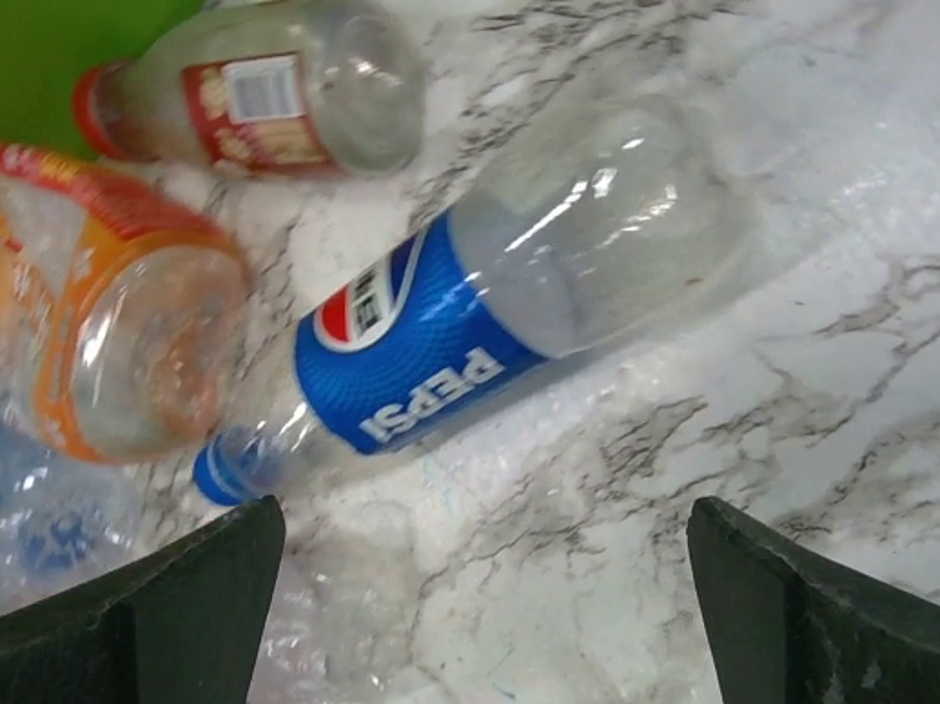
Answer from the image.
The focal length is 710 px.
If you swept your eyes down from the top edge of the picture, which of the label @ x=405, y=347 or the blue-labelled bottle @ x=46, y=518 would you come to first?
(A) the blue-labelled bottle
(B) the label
(B) the label

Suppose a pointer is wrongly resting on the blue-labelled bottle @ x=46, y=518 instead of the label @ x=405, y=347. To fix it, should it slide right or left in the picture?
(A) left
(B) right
(B) right

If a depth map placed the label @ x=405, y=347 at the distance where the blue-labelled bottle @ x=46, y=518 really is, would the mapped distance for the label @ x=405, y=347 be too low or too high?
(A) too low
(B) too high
(B) too high

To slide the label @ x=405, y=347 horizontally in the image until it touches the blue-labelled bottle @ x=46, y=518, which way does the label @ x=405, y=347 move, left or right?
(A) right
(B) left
(B) left

